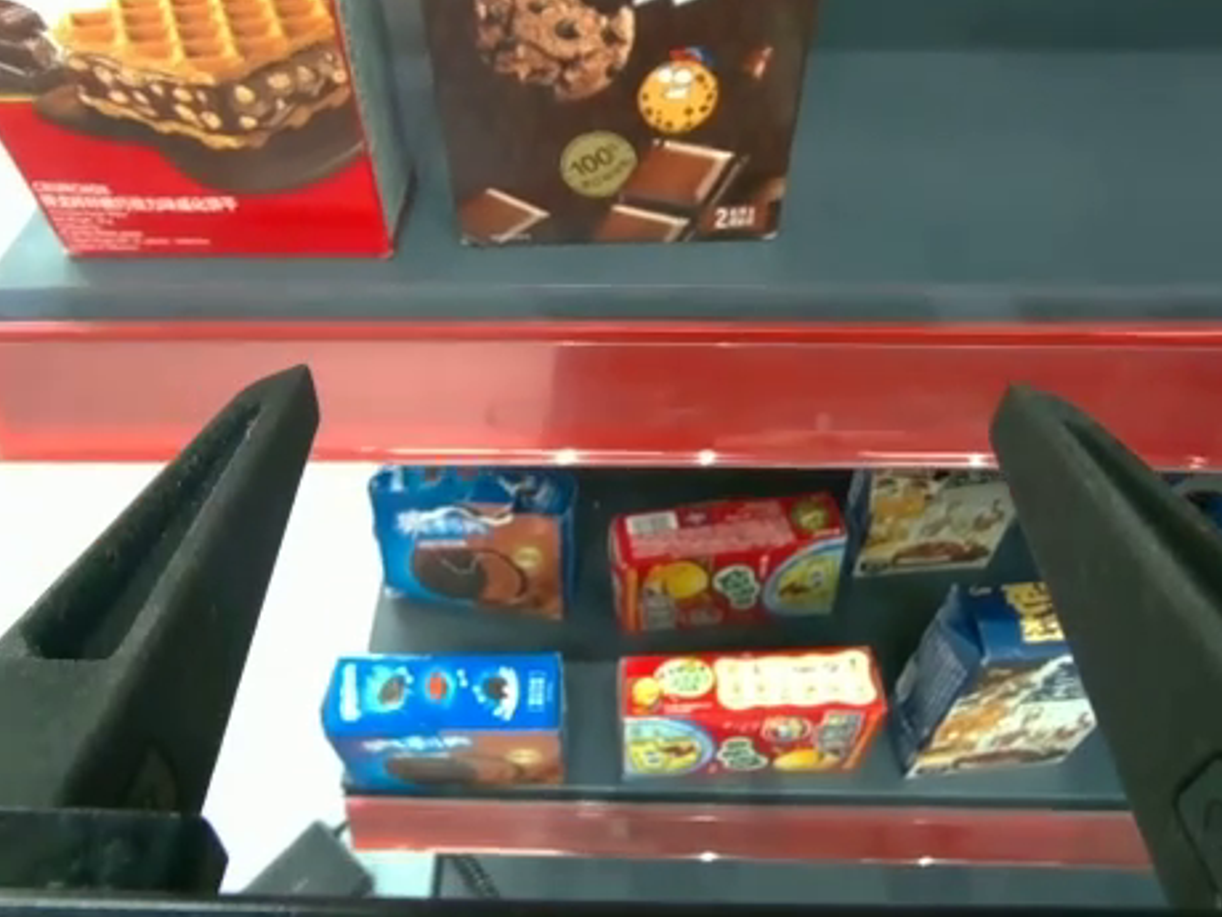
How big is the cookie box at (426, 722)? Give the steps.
Physical span ~ 12.5 cm
Opposite edges: (325, 725), (562, 719)
Apparent span = sqrt((562 - 325)**2 + (725 - 719)**2) = 237 px
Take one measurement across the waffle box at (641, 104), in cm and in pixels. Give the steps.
Physical span ~ 8.7 cm
Opposite edges: (439, 104), (798, 104)
Apparent span = 798 - 439 = 359 px
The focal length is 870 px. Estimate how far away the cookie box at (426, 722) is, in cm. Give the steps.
Distance from the camera = focal length * physical span / apparent span = 870 * 12.5 / 237 = 45.9 cm
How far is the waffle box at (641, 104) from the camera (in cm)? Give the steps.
Distance from the camera = focal length * physical span / apparent span = 870 * 8.7 / 359 = 21.1 cm
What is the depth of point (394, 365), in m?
0.224
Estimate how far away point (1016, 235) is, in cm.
23.9
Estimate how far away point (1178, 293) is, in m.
0.223
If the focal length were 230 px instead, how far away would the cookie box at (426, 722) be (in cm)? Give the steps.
Distance from the camera = focal length * physical span / apparent span = 230 * 12.5 / 237 = 12.1 cm
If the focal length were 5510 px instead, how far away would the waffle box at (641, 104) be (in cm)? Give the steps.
Distance from the camera = focal length * physical span / apparent span = 5510 * 8.7 / 359 = 133.5 cm
